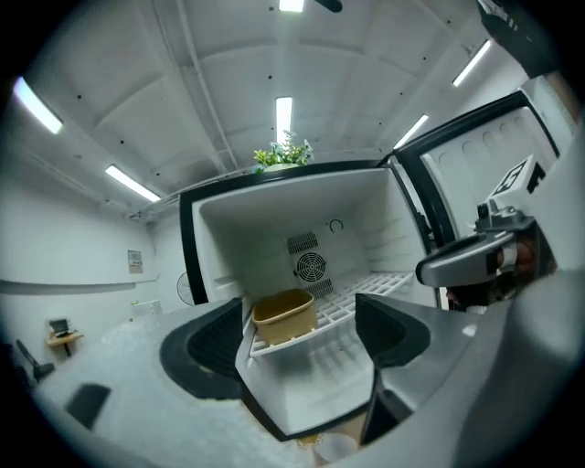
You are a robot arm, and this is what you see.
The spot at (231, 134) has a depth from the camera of 2.17 m.
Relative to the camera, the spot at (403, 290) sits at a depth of 0.27 m.
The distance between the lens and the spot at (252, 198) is 0.21 m.
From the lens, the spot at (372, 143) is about 3.62 m away.
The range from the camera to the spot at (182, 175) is 2.43 m.
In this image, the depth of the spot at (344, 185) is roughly 0.26 m.
